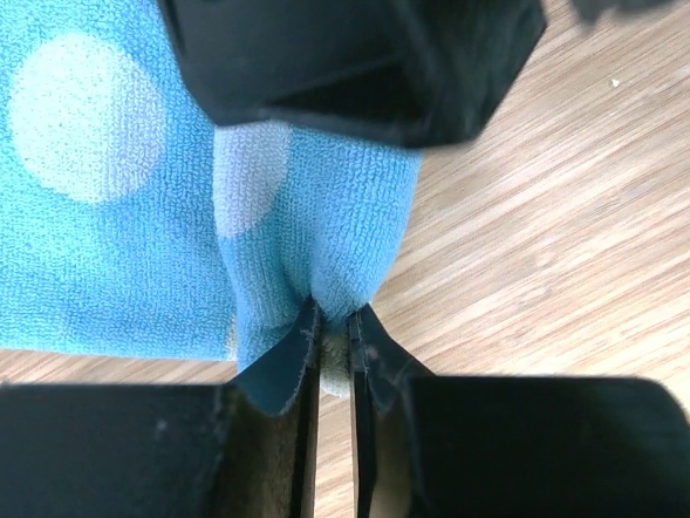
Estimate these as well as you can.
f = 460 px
Prompt: Camera-to-spot at pixel (x=159, y=99) range?
A) 25.5 cm B) 6.2 cm C) 12.6 cm
Response: C)

Prompt: distance from camera to the spot at pixel (x=643, y=199)?
A) 7.4 cm B) 3.9 cm C) 14.3 cm D) 2.0 cm
Response: C)

Prompt: Please estimate how far the spot at pixel (x=547, y=245) lies from the spot at pixel (x=435, y=395).
A) 32.2 cm B) 12.7 cm C) 20.2 cm
Response: B)

Prompt: How much distance separates the camera from the spot at pixel (x=69, y=339)?
A) 31.5 cm B) 14.4 cm
Response: B)

Prompt: the depth at the spot at pixel (x=547, y=245)?
A) 65.4 cm B) 137.2 cm C) 31.2 cm D) 14.9 cm
Response: D)

Prompt: the spot at pixel (x=359, y=242) further from lens than the spot at pixel (x=435, y=395)
A) Yes B) No
Response: A)

Prompt: Compute the depth of the spot at pixel (x=109, y=114) in camera coordinates.
A) 40.7 cm B) 73.0 cm C) 12.7 cm D) 22.7 cm
Response: C)

